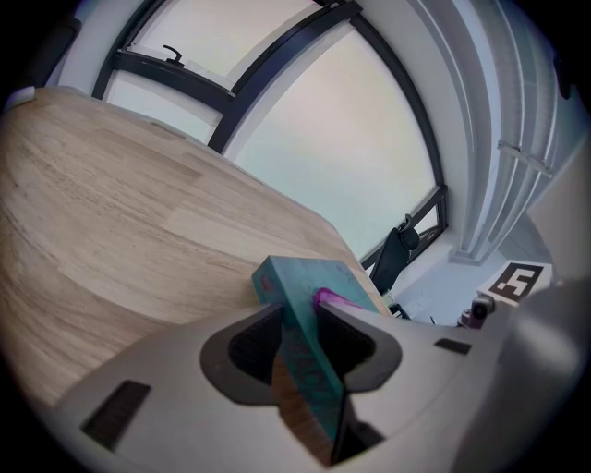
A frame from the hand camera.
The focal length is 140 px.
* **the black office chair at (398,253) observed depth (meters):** 0.79
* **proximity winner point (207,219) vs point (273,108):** point (207,219)
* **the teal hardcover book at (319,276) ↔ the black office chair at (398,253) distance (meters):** 0.91
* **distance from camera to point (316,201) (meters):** 0.92
